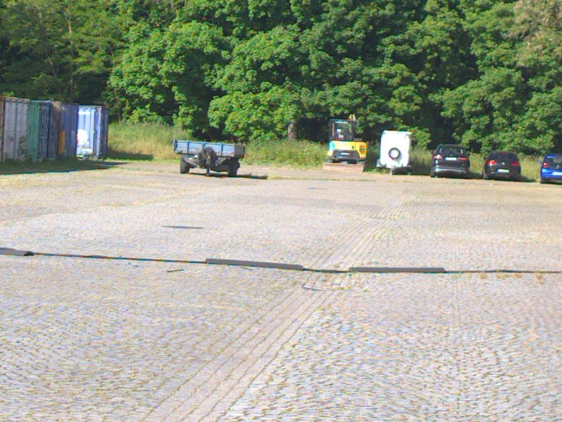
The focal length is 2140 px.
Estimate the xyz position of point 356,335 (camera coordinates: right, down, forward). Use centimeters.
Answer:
(61, 100, 1745)

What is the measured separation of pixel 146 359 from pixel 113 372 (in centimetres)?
103

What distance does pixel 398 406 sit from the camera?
42.0 feet

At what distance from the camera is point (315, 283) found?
2482 centimetres

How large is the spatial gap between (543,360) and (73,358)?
12.2 feet

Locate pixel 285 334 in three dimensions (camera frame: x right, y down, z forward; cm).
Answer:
(4, 100, 1740)

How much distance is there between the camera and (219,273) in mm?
24533

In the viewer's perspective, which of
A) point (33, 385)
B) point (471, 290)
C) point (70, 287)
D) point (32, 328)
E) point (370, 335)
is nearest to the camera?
point (33, 385)

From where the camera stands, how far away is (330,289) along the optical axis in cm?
2438

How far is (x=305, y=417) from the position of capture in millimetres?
12156

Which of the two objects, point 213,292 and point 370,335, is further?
point 213,292

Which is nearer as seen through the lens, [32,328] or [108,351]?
[108,351]

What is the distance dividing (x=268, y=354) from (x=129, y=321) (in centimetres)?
194

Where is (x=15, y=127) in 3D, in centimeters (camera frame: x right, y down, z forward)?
(-948, -298, 7606)

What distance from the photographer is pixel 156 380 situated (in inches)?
526

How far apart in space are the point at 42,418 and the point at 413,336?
677cm

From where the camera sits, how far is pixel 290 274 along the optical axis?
25.5 meters

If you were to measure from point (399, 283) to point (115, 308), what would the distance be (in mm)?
6977

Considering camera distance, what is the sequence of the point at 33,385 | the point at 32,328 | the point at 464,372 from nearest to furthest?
the point at 33,385, the point at 464,372, the point at 32,328

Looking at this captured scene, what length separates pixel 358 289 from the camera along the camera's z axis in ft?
79.2

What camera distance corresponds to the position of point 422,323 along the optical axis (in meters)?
19.0

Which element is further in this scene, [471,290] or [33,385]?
[471,290]

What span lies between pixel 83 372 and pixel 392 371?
246 centimetres
